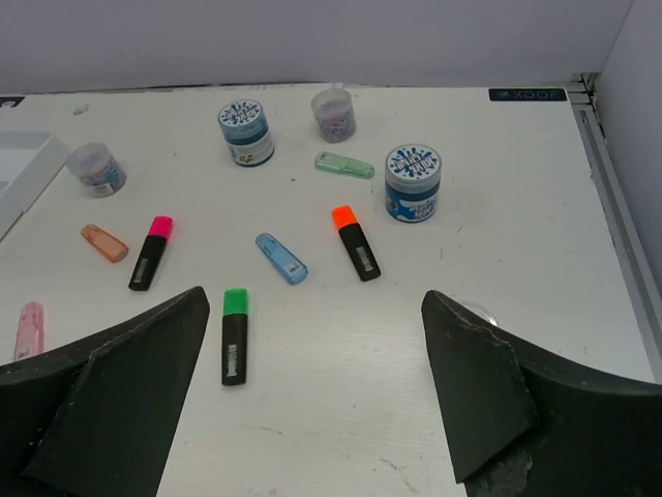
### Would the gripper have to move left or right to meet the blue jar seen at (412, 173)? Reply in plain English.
The lateral correction needed for the blue jar seen at (412, 173) is to the right.

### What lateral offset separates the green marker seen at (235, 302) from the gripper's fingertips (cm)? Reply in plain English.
Relative to the jaws, the side-to-side position of the green marker seen at (235, 302) is 9.9 cm left.

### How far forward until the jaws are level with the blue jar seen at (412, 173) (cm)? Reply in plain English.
The along-axis distance from the fingertips to the blue jar seen at (412, 173) works out to 27.1 cm.

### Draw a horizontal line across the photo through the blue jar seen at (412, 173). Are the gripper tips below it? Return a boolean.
True.

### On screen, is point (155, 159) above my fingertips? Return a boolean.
True.

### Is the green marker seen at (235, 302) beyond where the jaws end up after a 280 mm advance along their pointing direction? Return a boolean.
False

